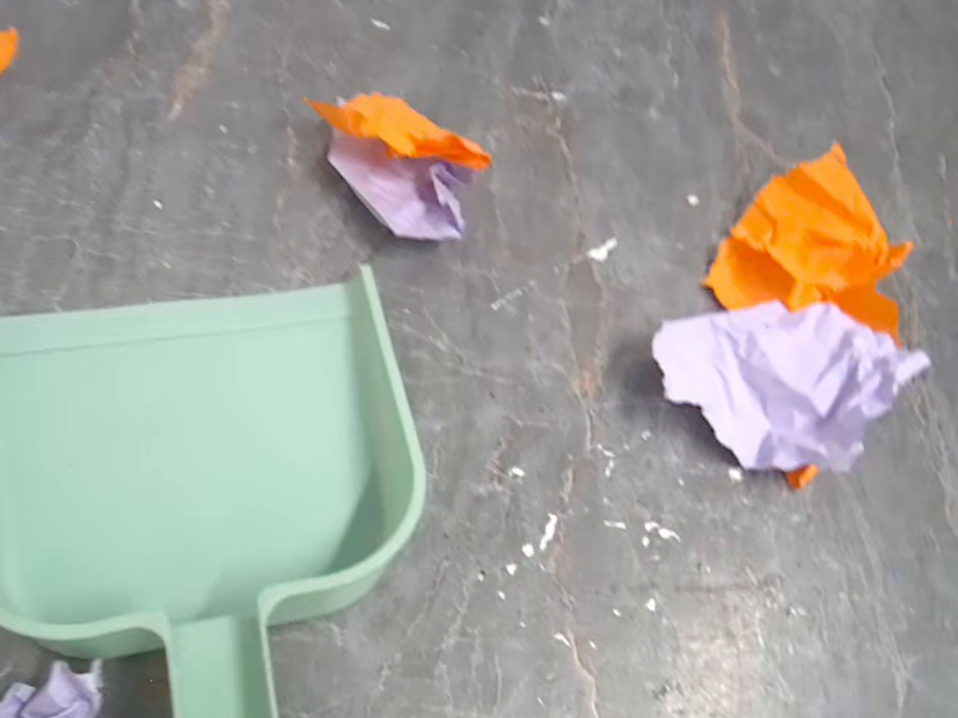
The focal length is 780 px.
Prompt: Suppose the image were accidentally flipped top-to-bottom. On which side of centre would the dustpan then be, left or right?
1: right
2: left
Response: 2: left

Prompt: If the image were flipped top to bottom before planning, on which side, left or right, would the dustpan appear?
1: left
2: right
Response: 1: left

